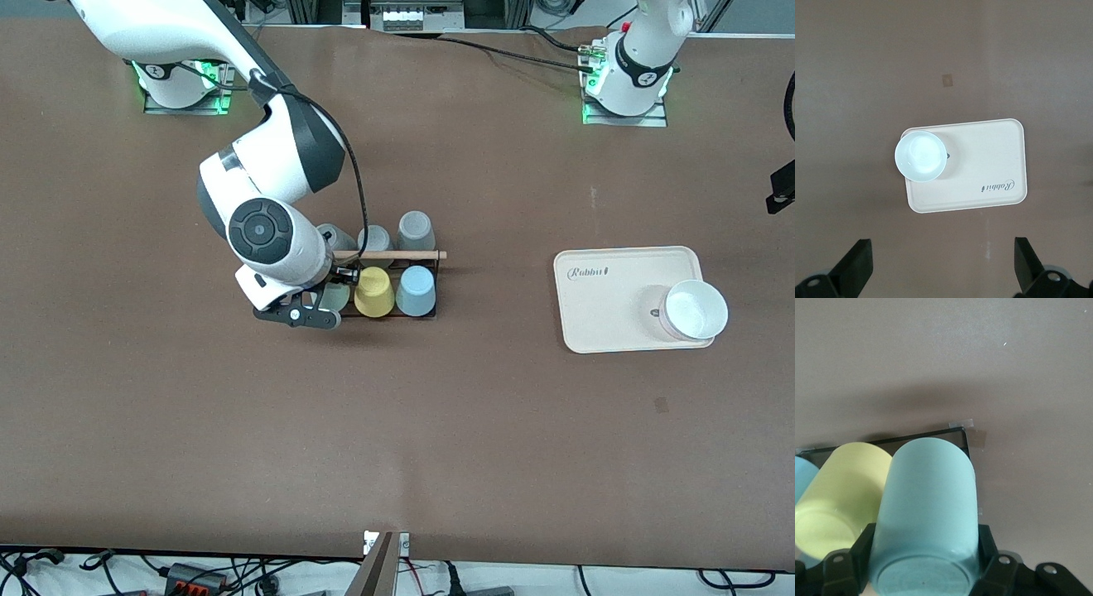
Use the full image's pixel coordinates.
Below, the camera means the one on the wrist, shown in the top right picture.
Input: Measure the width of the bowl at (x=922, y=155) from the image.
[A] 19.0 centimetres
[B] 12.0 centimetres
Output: [B]
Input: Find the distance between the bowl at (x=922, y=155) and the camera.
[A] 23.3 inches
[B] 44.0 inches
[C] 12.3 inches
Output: [A]
